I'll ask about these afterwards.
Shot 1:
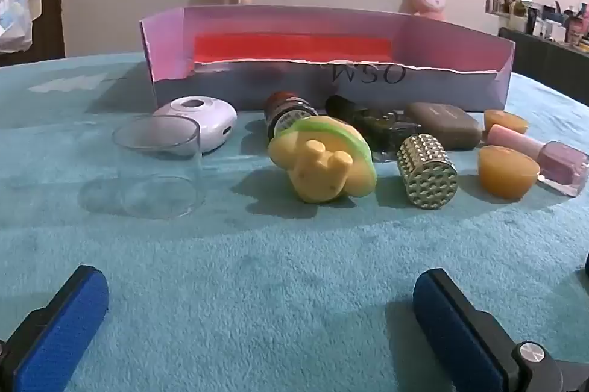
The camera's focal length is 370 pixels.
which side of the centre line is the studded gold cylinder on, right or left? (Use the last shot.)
Right.
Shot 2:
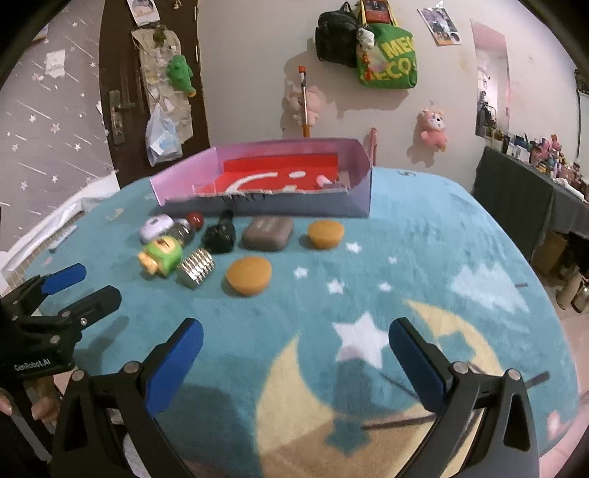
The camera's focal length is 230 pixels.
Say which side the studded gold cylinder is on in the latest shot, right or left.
Left.
